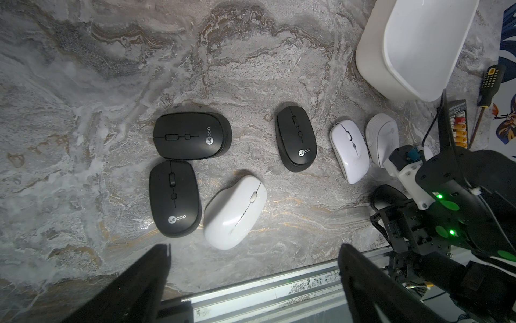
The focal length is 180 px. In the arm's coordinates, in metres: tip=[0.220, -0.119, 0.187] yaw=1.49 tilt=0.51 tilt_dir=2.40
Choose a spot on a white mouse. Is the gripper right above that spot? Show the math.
White mouse: at (236, 213)
Where the gripper would land: (215, 181)
Gap right in the picture ≈ 0.023 m
Gap up in the picture ≈ -0.036 m
Picture right, in the arm's axes = (cos(yaw), sin(yaw)) = (cos(1.49), sin(1.49)) = (0.081, 0.997)
Picture up, in the arm's axes = (-sin(yaw), cos(yaw)) = (-0.997, 0.081)
Move = gap right × picture right + gap up × picture up = 0.023 × (0.081, 0.997) + (-0.036) × (-0.997, 0.081) = (0.038, 0.020) m
Goal = tip + move = (0.220, -0.119) + (0.038, 0.020) = (0.258, -0.099) m
Length of the move = √(0.038² + 0.020²) = 0.043 m
Lined up (within 0.02 m)? 0.043 ≥ 0.02, so no
